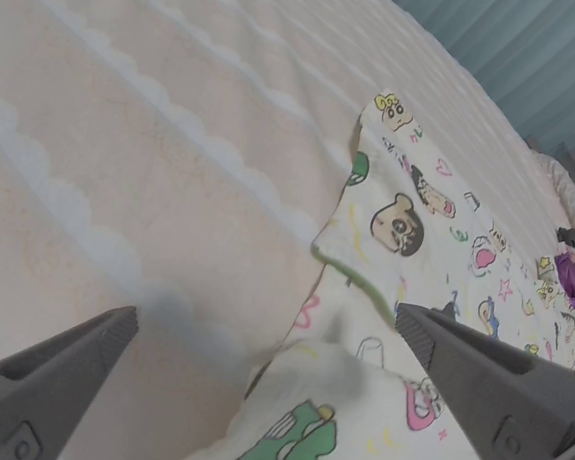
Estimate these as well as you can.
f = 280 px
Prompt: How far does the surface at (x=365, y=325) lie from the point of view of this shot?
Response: 14.7 cm.

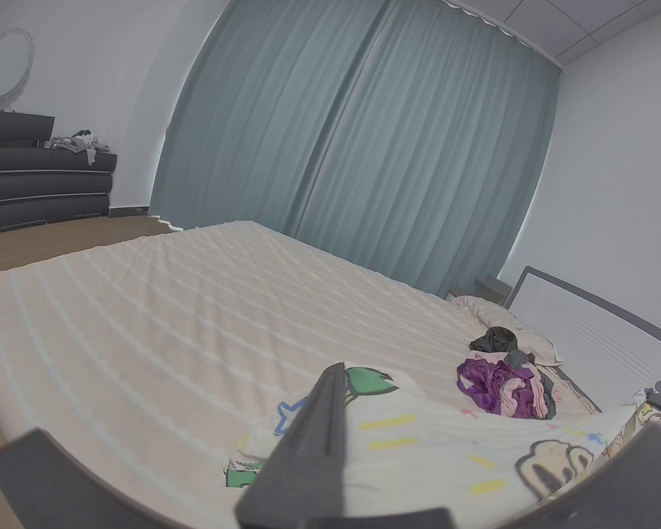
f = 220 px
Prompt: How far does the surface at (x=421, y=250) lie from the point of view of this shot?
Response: 160.8 cm.

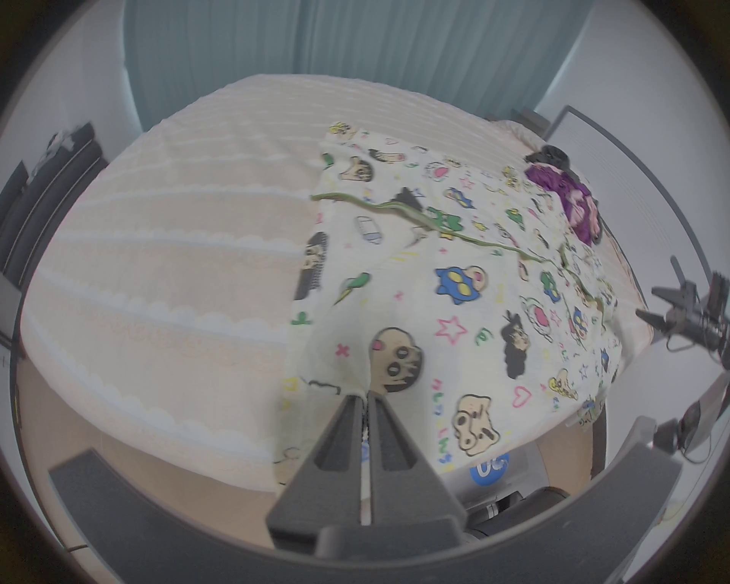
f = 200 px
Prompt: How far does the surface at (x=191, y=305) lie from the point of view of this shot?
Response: 12.2 cm.

